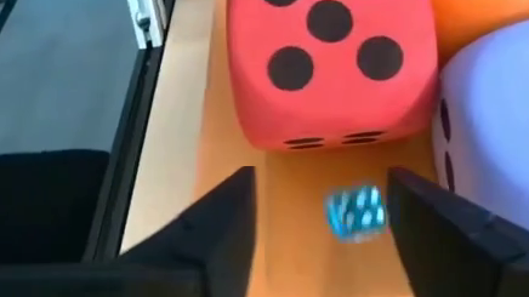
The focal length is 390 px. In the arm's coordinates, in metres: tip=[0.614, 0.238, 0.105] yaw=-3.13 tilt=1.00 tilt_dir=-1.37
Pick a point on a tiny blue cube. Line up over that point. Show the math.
Tiny blue cube: pixel (354, 212)
Where the gripper would land: (346, 210)
Offset right in the picture ≈ 0.002 m
Offset up in the picture ≈ -0.001 m
Picture right, in the arm's axes = (cos(yaw), sin(yaw)) = (cos(-3.13), sin(-3.13)) = (-1.000, -0.012)
Picture up, in the arm's axes = (-sin(yaw), cos(yaw)) = (0.012, -1.000)
Move = offset right * picture right + offset up * picture up = 0.002 * (-1.000, -0.012) + (-0.001) * (0.012, -1.000) = (-0.002, 0.001) m
Goal = tip + move = (0.614, 0.238) + (-0.002, 0.001) = (0.612, 0.239) m
Length of the move = sqrt((-0.002)^2 + 0.001^2) = 0.002 m
Already lined up (within 0.02 m)? 0.002 < 0.02, so yes
